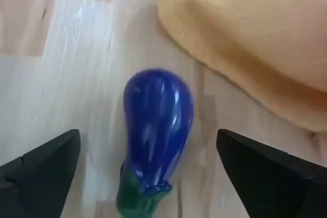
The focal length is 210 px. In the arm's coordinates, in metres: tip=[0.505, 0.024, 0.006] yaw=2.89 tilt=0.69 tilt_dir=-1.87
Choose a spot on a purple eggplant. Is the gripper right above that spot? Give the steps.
Purple eggplant: pixel (156, 130)
Going straight down, the gripper lands at: (154, 138)
Offset right in the picture ≈ -0.001 m
Offset up in the picture ≈ 0.002 m
Picture right, in the arm's axes = (cos(yaw), sin(yaw)) = (cos(2.89), sin(2.89)) = (-0.969, 0.249)
Picture up, in the arm's axes = (-sin(yaw), cos(yaw)) = (-0.249, -0.969)
Move = offset right × picture right + offset up × picture up = -0.001 × (-0.969, 0.249) + 0.002 × (-0.249, -0.969) = (0.000, -0.002) m
New position = tip + move = (0.505, 0.024) + (0.000, -0.002) = (0.505, 0.022) m
Length of the move = √(0.000² + (-0.002)²) = 0.002 m
Lined up (within 0.02 m)? 0.002 < 0.02, so yes
